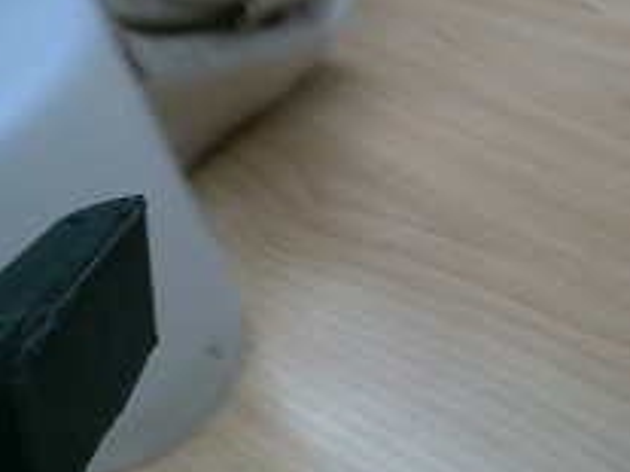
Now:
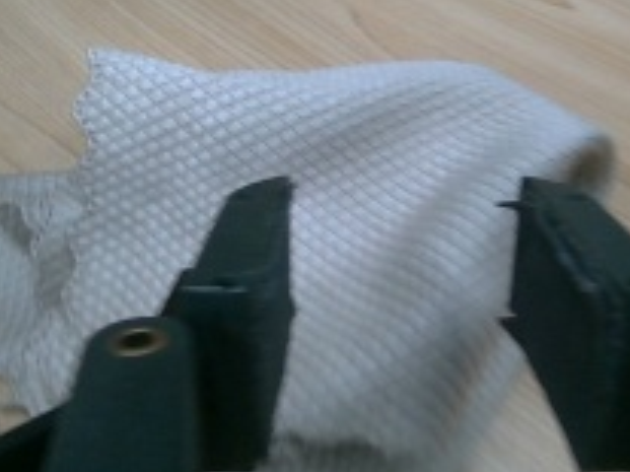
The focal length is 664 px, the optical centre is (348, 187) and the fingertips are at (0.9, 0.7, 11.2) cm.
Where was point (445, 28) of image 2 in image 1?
[507, 35]
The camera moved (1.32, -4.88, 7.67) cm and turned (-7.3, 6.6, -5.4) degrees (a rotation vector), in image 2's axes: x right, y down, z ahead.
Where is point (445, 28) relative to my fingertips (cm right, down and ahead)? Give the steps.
In image 1: (507, 35)
Lens distortion: small
With the camera's turn undone = (507, 35) rotated by (7.3, -6.6, 5.4) degrees = (450, -40)
Disparity in y = -40 - 28 = -68 px
Pixels from centre = -40 - 187 = -227 px
Depth = (focal length × move down - pixels from centre × move ahead) / disparity = (664 × (-4.88) - (-227) × 7.67) / (-68) = (-3240.32 - (-1741.09)) / (-68) = -1499.23 / (-68) = 22.0 cm
Right of the camera = (x - centre x) × depth / focal length = (445 - 348) × 22.0 / 664 = 3.2 cm
Down from the camera = (y - centre y) × depth / focal length = (28 - 187) × 22.0 / 664 = -5.3 cm
Offset = (right, down, depth) - fingertips = (3.2, -5.3, 22.0) - (0.9, 0.7, 11.2) = (2.3, -6.0, 10.8) cm
Between the fingers? no
